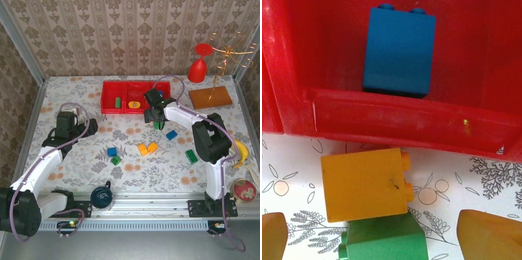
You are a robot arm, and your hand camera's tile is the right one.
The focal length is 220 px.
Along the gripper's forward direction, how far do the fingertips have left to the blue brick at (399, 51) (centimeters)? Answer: 4.1 cm
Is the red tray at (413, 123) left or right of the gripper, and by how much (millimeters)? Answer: Right 18 mm
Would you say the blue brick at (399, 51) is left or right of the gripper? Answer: Right
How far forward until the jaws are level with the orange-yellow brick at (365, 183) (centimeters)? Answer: 1.7 cm
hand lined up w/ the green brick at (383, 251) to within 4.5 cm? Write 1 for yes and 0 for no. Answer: 1
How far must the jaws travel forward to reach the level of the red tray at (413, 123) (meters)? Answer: 0.022 m
